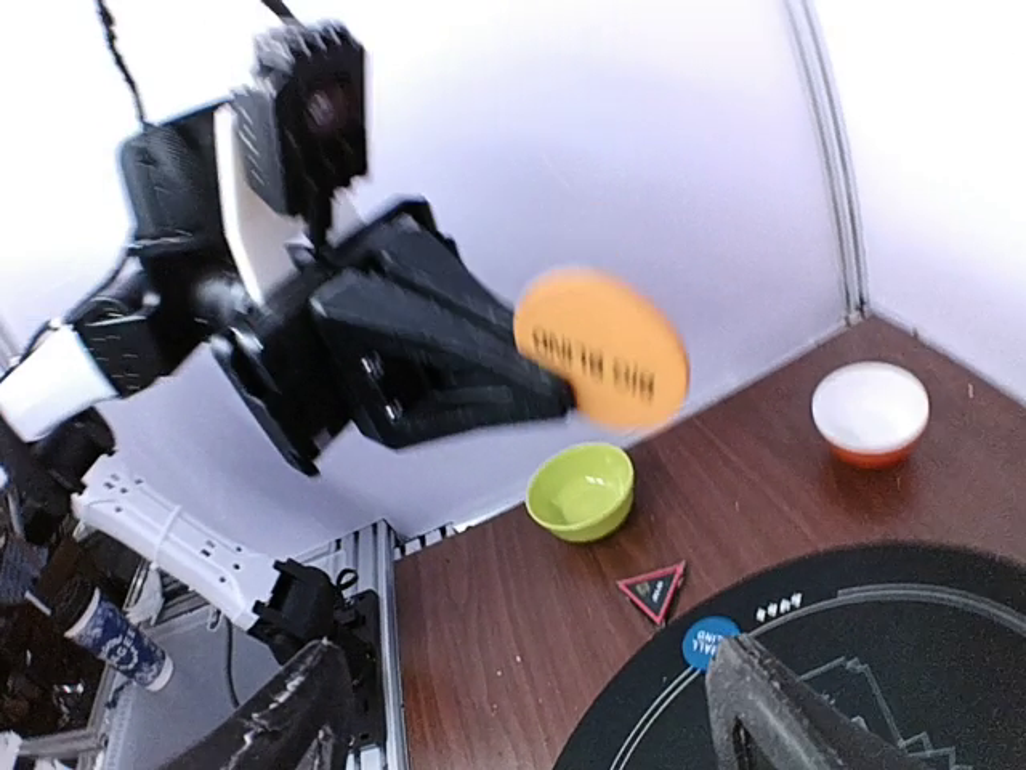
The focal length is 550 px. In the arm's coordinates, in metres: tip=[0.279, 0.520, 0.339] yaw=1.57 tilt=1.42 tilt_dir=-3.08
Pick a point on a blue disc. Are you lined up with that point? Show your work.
Blue disc: at (702, 637)
Spot straight below the gripper: below the image
Error right in the image ≈ 0.020 m
Error up in the image ≈ 0.170 m
Image right, in the arm's axes = (cos(yaw), sin(yaw)) = (cos(1.57), sin(1.57)) = (0.001, 1.000)
Image up, in the arm's axes = (-sin(yaw), cos(yaw)) = (-1.000, 0.001)
Move = error right * image right + error up * image up = 0.020 * (0.001, 1.000) + 0.170 * (-1.000, 0.001) = (-0.170, 0.020) m
New position = tip + move = (0.279, 0.520) + (-0.170, 0.020) = (0.109, 0.540) m
Length of the move = sqrt((-0.170)^2 + 0.020^2) = 0.171 m
Lined up (within 0.02 m)? 0.171 >= 0.02, so no
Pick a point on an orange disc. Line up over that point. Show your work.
Orange disc: at (585, 328)
Spot straight below the gripper: below the image
Error right in the image ≈ 0.028 m
Error up in the image ≈ 0.065 m
Image right, in the arm's axes = (cos(yaw), sin(yaw)) = (cos(1.57), sin(1.57)) = (0.001, 1.000)
Image up, in the arm's axes = (-sin(yaw), cos(yaw)) = (-1.000, 0.001)
Move = error right * image right + error up * image up = 0.028 * (0.001, 1.000) + 0.065 * (-1.000, 0.001) = (-0.065, 0.028) m
New position = tip + move = (0.279, 0.520) + (-0.065, 0.028) = (0.214, 0.548) m
Length of the move = sqrt((-0.065)^2 + 0.028^2) = 0.071 m
Lined up already (within 0.02 m)? 0.071 >= 0.02, so no
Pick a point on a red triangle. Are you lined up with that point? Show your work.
Red triangle: at (667, 578)
Spot straight below the gripper: below the image
Error right in the image ≈ 0.003 m
Error up in the image ≈ 0.238 m
Image right, in the arm's axes = (cos(yaw), sin(yaw)) = (cos(1.57), sin(1.57)) = (0.001, 1.000)
Image up, in the arm's axes = (-sin(yaw), cos(yaw)) = (-1.000, 0.001)
Move = error right * image right + error up * image up = 0.003 * (0.001, 1.000) + 0.238 * (-1.000, 0.001) = (-0.238, 0.003) m
New position = tip + move = (0.279, 0.520) + (-0.238, 0.003) = (0.041, 0.523) m
Length of the move = sqrt((-0.238)^2 + 0.003^2) = 0.238 m
Lined up (within 0.02 m)? 0.238 >= 0.02, so no
